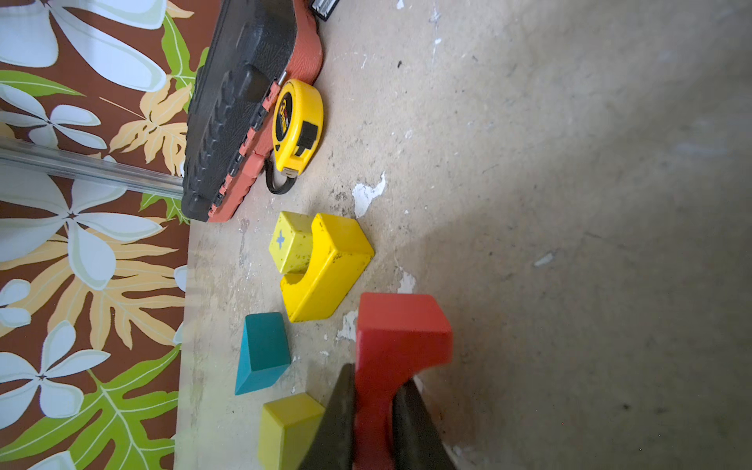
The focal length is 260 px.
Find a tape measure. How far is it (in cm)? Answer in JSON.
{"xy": [299, 110], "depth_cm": 18.5}
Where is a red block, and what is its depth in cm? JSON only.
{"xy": [403, 324], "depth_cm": 7.4}
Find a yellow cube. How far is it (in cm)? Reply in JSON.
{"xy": [291, 416], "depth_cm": 15.2}
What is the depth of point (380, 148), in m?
0.16
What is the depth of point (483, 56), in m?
0.12
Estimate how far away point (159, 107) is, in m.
0.48
